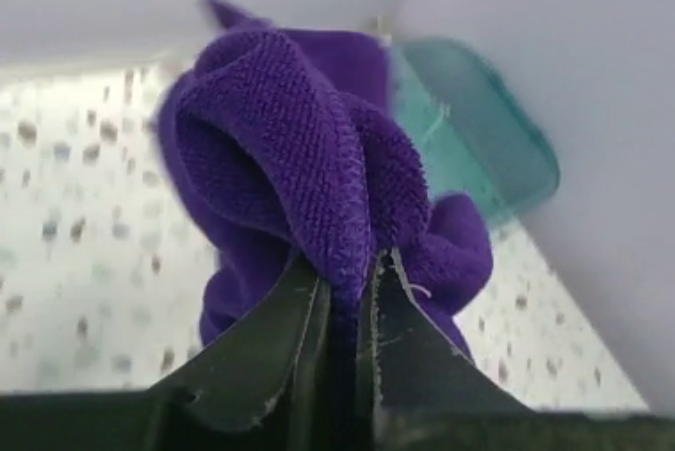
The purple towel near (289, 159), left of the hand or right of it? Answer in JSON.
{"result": "left"}

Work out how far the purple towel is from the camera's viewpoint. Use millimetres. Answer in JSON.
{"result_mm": 130}

